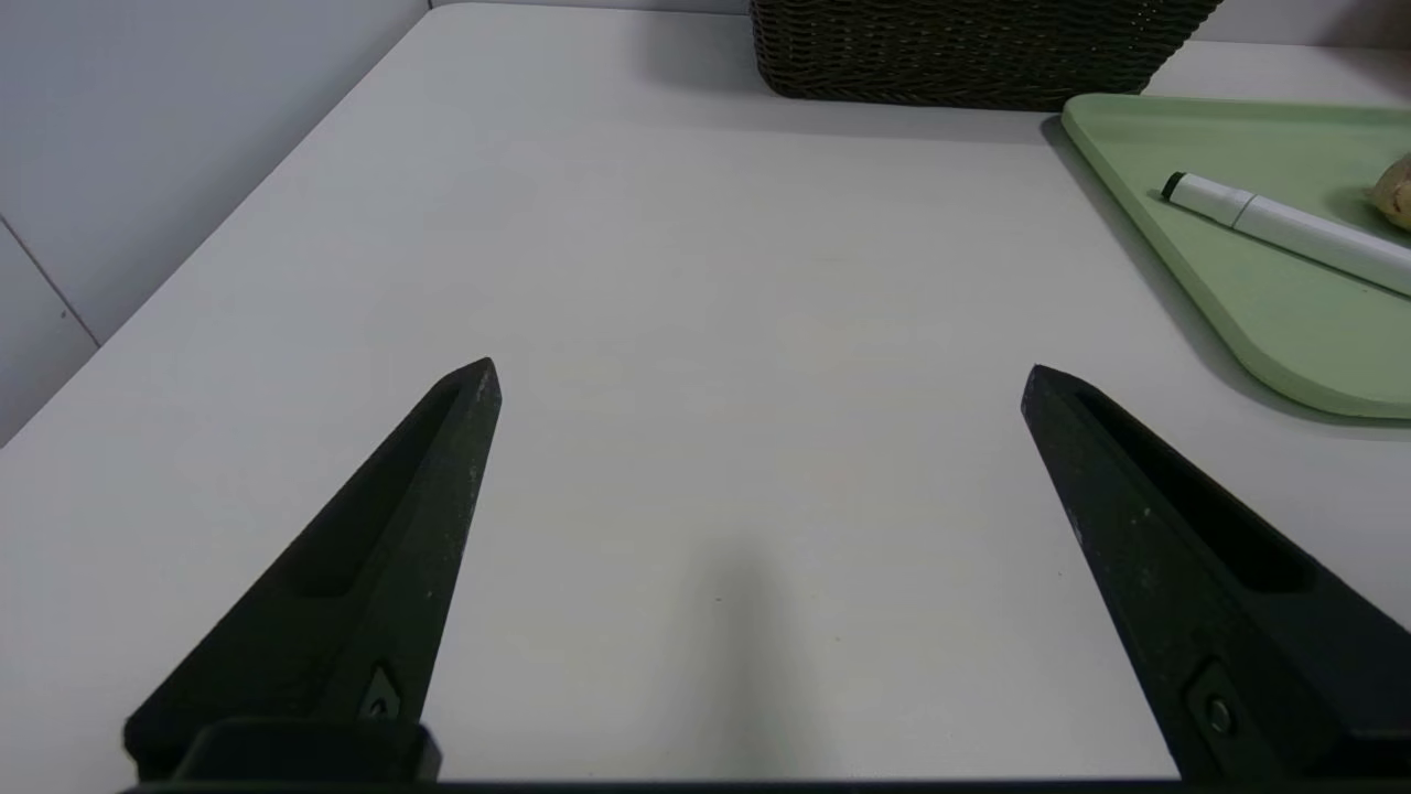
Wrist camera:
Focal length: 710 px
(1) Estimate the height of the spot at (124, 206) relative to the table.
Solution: about 20 mm
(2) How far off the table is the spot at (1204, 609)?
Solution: about 105 mm
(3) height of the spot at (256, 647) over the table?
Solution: about 109 mm
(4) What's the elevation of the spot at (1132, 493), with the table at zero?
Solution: about 104 mm
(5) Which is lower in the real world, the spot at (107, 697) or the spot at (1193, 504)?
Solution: the spot at (107, 697)
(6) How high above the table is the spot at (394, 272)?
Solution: about 0 mm
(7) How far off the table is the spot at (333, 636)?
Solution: about 109 mm
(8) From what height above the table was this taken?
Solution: about 174 mm
